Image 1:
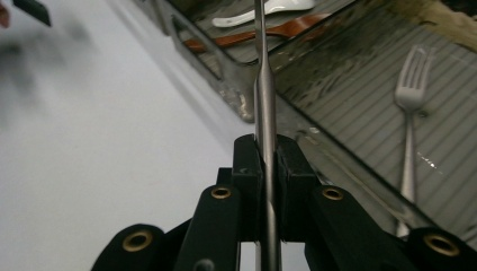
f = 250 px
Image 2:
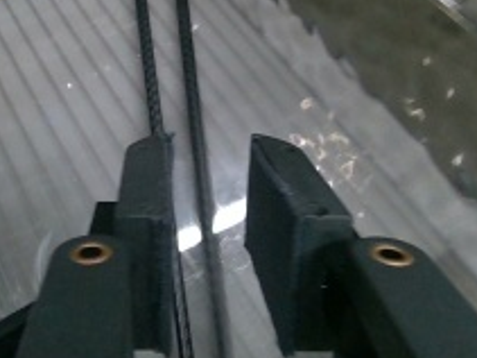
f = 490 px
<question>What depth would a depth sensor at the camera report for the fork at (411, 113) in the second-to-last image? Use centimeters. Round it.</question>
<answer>Around 23 cm.</answer>
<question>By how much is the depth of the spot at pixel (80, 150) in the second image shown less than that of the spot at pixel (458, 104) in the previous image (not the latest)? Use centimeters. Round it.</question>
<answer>4 cm.</answer>
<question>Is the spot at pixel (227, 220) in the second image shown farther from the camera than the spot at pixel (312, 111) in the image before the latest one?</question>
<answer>No.</answer>
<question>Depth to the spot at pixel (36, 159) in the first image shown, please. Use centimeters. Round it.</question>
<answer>Around 24 cm.</answer>
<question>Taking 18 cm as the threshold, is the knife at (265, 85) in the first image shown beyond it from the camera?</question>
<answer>No.</answer>
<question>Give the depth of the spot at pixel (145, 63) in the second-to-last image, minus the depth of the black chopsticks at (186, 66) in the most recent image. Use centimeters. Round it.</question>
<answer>7 cm.</answer>
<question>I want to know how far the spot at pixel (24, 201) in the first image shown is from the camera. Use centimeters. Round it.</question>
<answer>Around 22 cm.</answer>
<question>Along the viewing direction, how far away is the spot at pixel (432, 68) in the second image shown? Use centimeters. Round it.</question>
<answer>Around 17 cm.</answer>
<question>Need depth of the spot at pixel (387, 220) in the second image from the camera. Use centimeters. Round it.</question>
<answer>Around 20 cm.</answer>
